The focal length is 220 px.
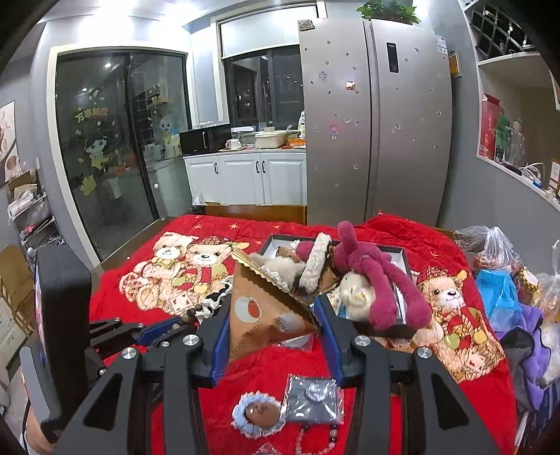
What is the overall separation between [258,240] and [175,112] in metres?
2.259

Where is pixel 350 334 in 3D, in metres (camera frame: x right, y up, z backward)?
(0.031, -0.039, -0.080)

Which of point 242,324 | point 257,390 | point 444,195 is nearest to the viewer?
point 242,324

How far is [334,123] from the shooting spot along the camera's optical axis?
1.070m

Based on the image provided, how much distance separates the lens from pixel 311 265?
0.373 m

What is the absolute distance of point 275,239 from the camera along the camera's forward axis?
0.515 metres

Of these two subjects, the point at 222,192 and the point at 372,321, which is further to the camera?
the point at 222,192

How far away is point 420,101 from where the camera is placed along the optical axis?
2.607ft

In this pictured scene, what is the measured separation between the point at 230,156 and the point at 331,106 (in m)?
1.102

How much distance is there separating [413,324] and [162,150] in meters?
2.669

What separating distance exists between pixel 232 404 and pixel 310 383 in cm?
11.1

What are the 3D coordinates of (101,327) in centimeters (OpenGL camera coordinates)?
(-15.9, -7.8, -13.6)

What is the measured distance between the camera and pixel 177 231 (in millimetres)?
634

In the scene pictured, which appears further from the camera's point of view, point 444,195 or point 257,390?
point 444,195

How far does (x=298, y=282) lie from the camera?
37.4cm

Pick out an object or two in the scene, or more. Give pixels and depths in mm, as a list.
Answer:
- brown paper cone (261, 308): 95 mm
- silver foil packet (313, 397): 225 mm

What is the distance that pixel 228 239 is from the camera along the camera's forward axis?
1.899 feet

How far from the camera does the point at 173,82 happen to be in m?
1.719
